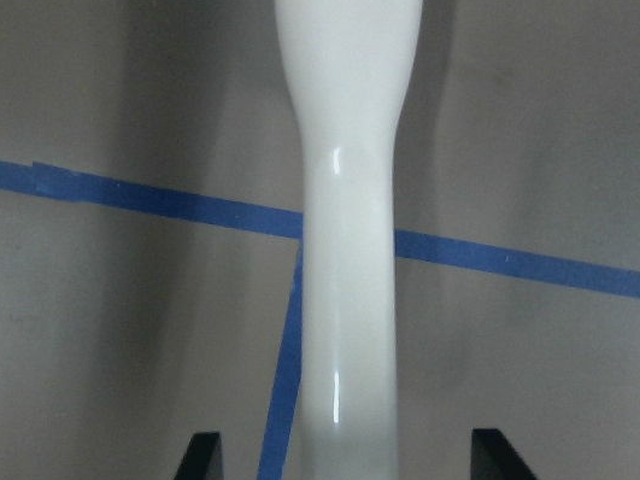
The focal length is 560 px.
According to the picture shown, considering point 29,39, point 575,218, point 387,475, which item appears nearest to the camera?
point 387,475

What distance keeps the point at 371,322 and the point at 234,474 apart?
0.120m

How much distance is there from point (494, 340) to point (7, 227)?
0.600 ft

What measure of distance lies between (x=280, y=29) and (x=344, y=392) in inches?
3.57

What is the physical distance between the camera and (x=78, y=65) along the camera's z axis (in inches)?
7.37

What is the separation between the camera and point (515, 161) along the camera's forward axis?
0.201m

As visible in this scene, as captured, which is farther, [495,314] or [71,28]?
[495,314]

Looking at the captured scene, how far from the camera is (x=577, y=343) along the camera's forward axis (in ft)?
0.705

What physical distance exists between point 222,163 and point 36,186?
0.066 m

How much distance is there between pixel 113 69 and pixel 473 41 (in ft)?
0.399

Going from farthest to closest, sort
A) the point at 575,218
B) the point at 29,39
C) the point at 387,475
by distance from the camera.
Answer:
1. the point at 575,218
2. the point at 29,39
3. the point at 387,475

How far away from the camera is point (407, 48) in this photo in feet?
0.447

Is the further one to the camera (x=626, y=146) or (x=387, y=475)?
(x=626, y=146)

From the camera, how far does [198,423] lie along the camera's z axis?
0.698 feet

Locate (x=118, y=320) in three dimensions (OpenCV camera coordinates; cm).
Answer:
(-7.4, 3.0, 20.4)

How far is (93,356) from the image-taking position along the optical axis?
206 millimetres

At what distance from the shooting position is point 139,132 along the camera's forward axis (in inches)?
7.56

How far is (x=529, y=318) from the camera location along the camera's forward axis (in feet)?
0.696

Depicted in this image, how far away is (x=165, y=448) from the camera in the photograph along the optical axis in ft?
0.702

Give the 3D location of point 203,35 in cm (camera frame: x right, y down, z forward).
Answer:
(-3.9, -6.8, 18.8)

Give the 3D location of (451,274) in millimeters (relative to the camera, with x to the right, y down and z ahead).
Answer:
(48, 13, 207)

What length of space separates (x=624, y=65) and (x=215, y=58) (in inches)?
5.54

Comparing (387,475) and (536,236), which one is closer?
(387,475)
